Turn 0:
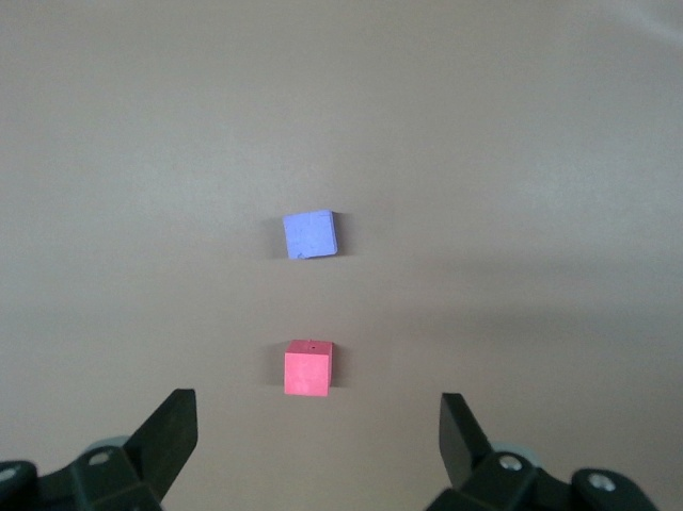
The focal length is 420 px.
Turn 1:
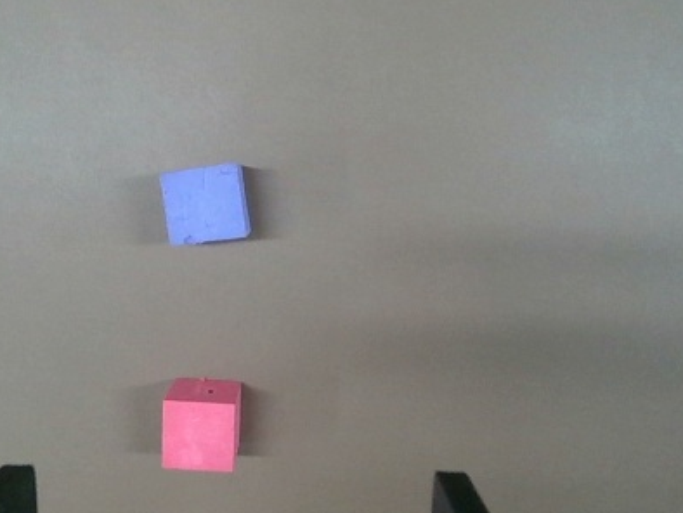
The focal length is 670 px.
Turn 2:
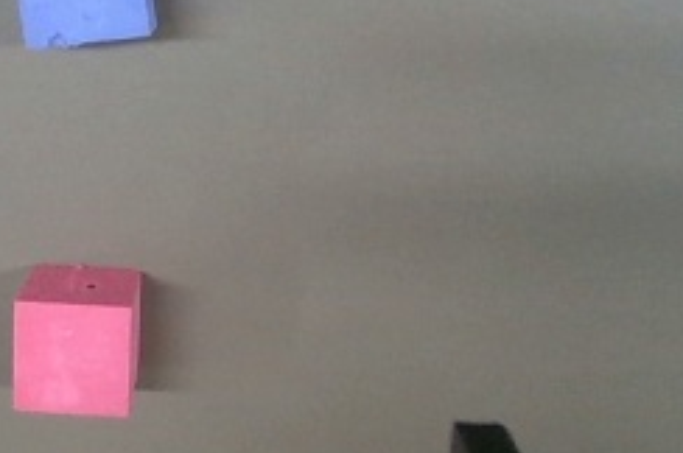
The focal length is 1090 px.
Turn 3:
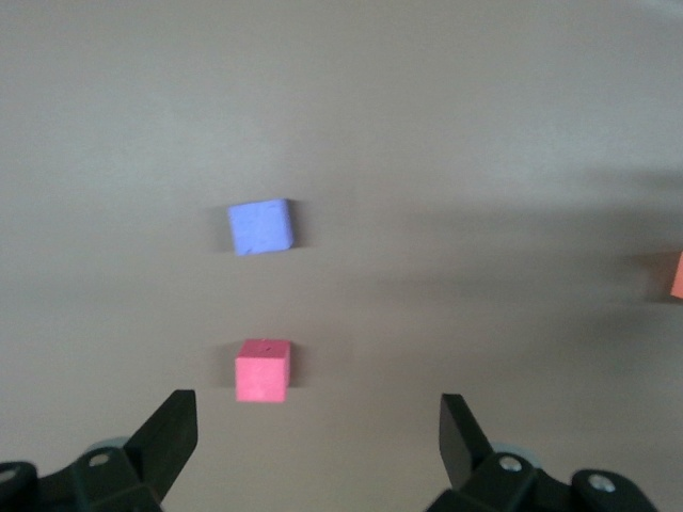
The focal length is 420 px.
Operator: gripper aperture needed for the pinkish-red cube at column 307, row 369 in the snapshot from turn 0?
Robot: approximately 2.6 in
